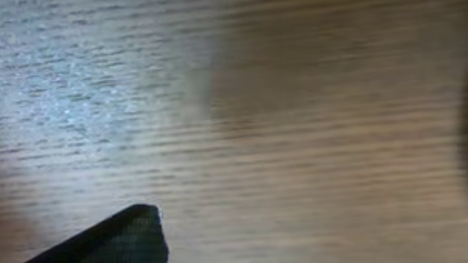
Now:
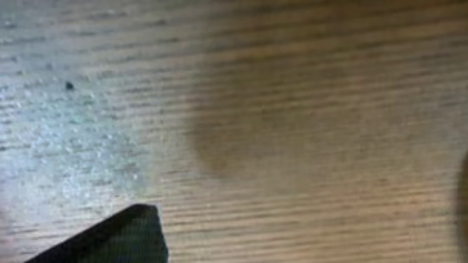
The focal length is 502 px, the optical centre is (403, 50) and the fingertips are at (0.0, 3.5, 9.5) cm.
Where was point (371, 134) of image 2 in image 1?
[362, 41]
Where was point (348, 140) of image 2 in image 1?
[336, 48]
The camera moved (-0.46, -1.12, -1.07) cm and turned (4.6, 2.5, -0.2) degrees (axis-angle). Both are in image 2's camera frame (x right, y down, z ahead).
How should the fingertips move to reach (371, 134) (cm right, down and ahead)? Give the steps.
Match in image 1: (362, 41)
Lens distortion: small
With the camera's turn undone = (362, 41) rotated by (-4.6, -2.5, 0.2) degrees = (340, 81)
Parallax in y = 81 − 134 = -53 px
Pixels from centre = 81 − 50 = 31 px
Depth = (focal length × move down − pixels from centre × move ahead) ÷ parallax = (502 × (-1.12) − 31 × (-1.07)) ÷ (-53) = (-562.24 − (-33.17)) ÷ (-53) = -529.07 ÷ (-53) = 10.0 cm
Right of the camera = (x − centre x) × depth ÷ focal length = (371 − 403) × 10.0 ÷ 502 = -0.6 cm
Down from the camera = (y − centre y) × depth ÷ focal length = (134 − 50) × 10.0 ÷ 502 = 1.7 cm
From the fingertips = (right, down, depth) − fingertips = (-0.6, 1.7, 10.0) − (0.0, 3.5, 9.5) = (-0.6, -1.8, 0.5) cm
Is that point where the fingertips would close? maybe
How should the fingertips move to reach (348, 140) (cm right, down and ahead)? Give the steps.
Match in image 1: (336, 48)
Lens distortion: small
With the camera's turn undone = (336, 48) rotated by (-4.6, -2.5, 0.2) degrees = (313, 88)
Parallax in y = 88 − 140 = -52 px
Pixels from centre = 88 − 50 = 38 px
Depth = (focal length × move down − pixels from centre × move ahead) ÷ parallax = (502 × (-1.12) − 38 × (-1.07)) ÷ (-52) = (-562.24 − (-40.66)) ÷ (-52) = -521.58 ÷ (-52) = 10.0 cm
Right of the camera = (x − centre x) × depth ÷ focal length = (348 − 403) × 10.0 ÷ 502 = -1.1 cm
Down from the camera = (y − centre y) × depth ÷ focal length = (140 − 50) × 10.0 ÷ 502 = 1.8 cm
From the fingertips = (right, down, depth) − fingertips = (-1.1, 1.8, 10.0) − (0.0, 3.5, 9.5) = (-1.1, -1.7, 0.5) cm
Is that point where the fingertips would close? maybe
